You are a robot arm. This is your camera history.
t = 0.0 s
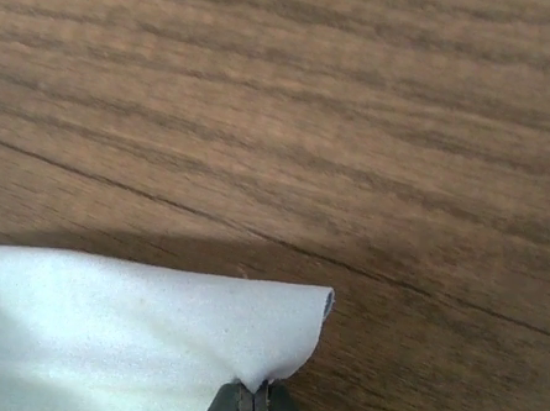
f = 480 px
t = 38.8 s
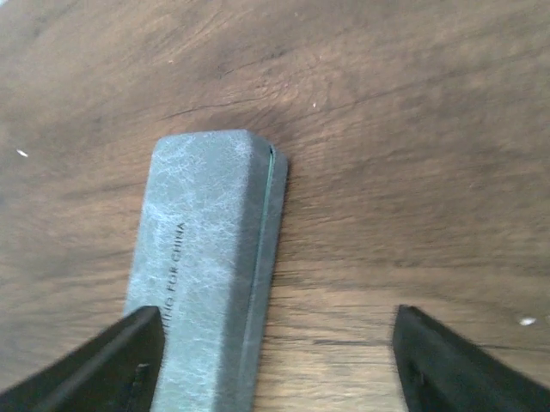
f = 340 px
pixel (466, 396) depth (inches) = 2.5
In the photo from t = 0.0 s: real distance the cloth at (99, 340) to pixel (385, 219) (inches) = 3.2
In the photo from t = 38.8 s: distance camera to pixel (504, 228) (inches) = 4.9
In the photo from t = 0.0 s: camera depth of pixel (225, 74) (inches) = 5.3
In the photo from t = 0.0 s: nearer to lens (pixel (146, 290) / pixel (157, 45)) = pixel (146, 290)
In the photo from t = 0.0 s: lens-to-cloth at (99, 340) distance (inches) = 4.9
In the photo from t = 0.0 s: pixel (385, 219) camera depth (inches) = 4.8
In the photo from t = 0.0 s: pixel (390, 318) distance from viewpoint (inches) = 4.7
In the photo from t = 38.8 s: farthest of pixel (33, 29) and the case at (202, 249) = pixel (33, 29)
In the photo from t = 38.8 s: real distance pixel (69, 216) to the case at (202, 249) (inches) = 7.2
